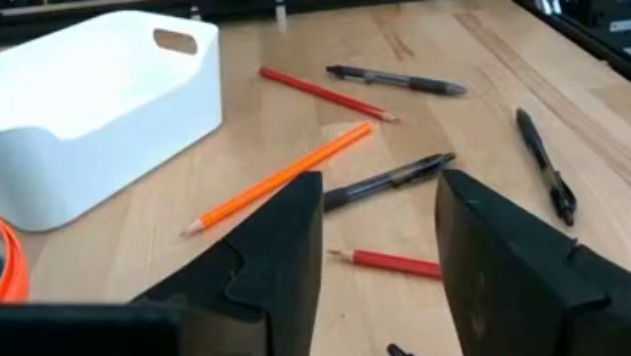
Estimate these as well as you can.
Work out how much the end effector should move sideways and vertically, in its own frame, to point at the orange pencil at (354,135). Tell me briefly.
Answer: Move the gripper 0.7 centimeters right and 12.0 centimeters down.
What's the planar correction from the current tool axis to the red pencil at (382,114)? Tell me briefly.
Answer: Go 3.1 centimeters right and 11.5 centimeters down.
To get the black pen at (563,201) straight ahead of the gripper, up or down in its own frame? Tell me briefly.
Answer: You'd move down.
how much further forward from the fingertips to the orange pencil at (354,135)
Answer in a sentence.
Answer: Only counting the approach direction, the orange pencil at (354,135) is forward of the fingertip plane by 30.7 centimeters.
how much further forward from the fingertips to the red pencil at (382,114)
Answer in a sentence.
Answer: Only counting the approach direction, the red pencil at (382,114) is forward of the fingertip plane by 33.9 centimeters.
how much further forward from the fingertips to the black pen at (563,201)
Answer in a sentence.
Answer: Only counting the approach direction, the black pen at (563,201) is forward of the fingertip plane by 20.6 centimeters.
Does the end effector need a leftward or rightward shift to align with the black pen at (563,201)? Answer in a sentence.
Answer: Relative to the end effector, the black pen at (563,201) falls on the right.
